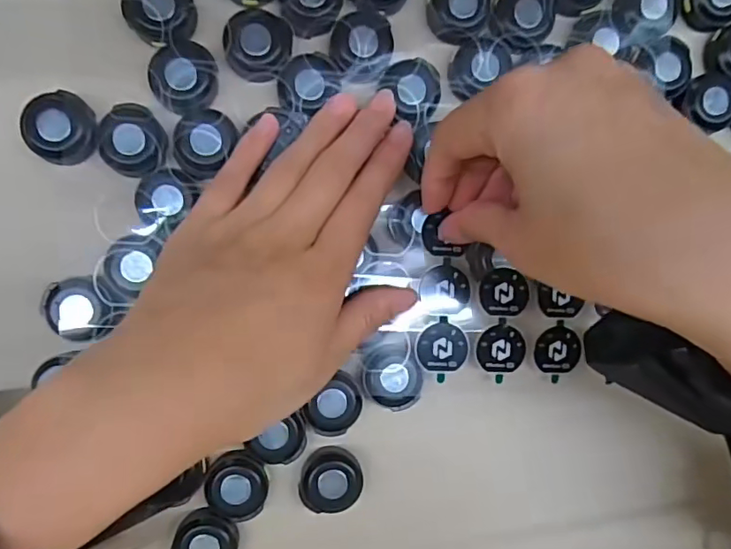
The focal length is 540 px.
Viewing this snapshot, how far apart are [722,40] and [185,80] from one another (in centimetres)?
26.4

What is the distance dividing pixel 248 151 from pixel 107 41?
82 mm

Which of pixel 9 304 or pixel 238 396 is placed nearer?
pixel 238 396

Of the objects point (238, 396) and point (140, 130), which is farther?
point (140, 130)

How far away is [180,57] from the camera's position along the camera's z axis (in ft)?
0.796

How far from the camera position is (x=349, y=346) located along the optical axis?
0.732 feet

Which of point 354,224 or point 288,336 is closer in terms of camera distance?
point 288,336

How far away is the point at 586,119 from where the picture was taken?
16.4cm

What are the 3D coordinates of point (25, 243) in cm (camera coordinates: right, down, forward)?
(-16.9, -1.5, 26.3)

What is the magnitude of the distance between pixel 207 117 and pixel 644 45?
21.4 centimetres

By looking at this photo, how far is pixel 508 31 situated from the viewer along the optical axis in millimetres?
266

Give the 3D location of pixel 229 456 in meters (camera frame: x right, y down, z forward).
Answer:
(-0.065, 0.087, 0.249)

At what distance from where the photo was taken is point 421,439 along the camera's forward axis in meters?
0.286

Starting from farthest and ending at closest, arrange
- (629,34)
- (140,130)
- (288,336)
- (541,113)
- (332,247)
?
(629,34) → (140,130) → (332,247) → (288,336) → (541,113)

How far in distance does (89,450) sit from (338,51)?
0.196 metres

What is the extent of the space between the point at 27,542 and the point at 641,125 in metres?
0.217

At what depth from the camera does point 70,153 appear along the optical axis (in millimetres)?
233

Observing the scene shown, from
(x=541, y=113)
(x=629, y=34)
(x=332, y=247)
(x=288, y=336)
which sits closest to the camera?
(x=541, y=113)

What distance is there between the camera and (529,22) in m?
0.267

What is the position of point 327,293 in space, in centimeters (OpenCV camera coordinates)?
(-1.5, 0.8, 20.9)

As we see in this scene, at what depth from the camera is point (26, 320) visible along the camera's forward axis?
0.259 m

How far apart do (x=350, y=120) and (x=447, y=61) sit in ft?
0.207

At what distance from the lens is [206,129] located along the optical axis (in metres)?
0.242
